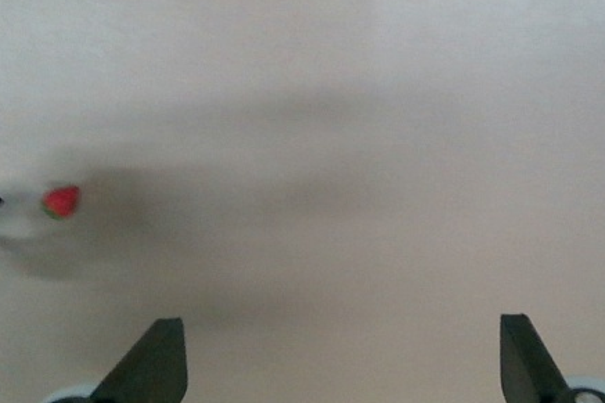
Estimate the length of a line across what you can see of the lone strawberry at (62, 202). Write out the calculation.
Physical size ≈ 4.1 cm
Opposite edges: (42, 202), (78, 202)
Size in pixels = 78 - 42 = 36 px
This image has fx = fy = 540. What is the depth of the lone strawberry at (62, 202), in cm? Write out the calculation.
Depth = focal length × physical size / size in pixels = 540 × 4.1 / 36 = 61.5 cm
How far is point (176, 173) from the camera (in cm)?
57.1
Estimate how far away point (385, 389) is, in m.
0.595
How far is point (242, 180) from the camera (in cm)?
56.7
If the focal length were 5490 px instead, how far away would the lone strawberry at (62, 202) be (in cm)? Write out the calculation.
Depth = focal length × physical size / size in pixels = 5490 × 4.1 / 36 = 625.2 cm
